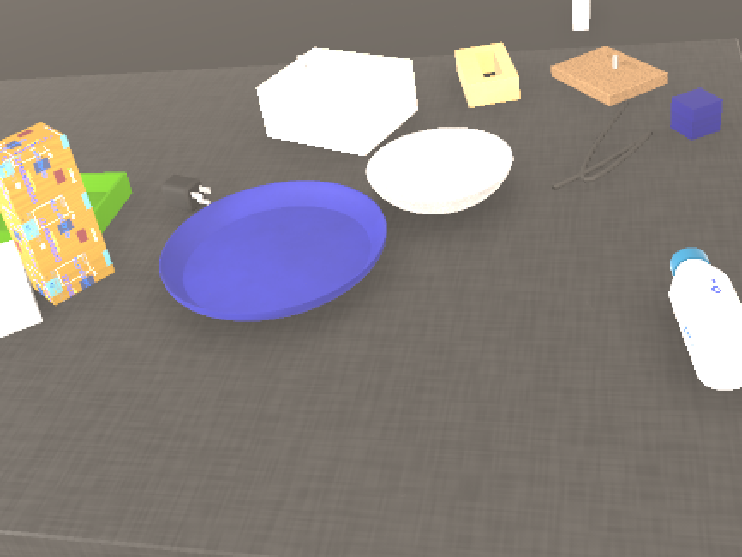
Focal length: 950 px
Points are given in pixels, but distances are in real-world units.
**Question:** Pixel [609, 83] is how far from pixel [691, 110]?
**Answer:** 14 cm

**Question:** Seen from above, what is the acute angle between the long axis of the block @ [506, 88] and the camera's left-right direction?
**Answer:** 86°

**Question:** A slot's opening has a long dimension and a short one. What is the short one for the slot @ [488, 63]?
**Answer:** 2 cm

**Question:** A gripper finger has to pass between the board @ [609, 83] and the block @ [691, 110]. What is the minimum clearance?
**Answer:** 8 cm

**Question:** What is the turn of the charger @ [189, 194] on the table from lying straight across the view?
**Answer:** 31°

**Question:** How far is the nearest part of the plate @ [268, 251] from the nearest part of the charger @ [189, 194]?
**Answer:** 3 cm

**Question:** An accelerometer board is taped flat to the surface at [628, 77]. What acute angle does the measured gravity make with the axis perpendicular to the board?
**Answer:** 2°

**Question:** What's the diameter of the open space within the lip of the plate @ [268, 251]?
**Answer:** 22 cm

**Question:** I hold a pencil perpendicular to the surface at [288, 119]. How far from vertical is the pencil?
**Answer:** 90°

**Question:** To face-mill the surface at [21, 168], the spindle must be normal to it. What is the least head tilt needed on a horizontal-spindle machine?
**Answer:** 1°

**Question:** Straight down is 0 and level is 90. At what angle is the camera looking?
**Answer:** 54°

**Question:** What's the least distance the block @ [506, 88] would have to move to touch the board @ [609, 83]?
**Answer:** 5 cm

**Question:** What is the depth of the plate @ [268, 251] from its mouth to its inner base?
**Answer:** 2 cm

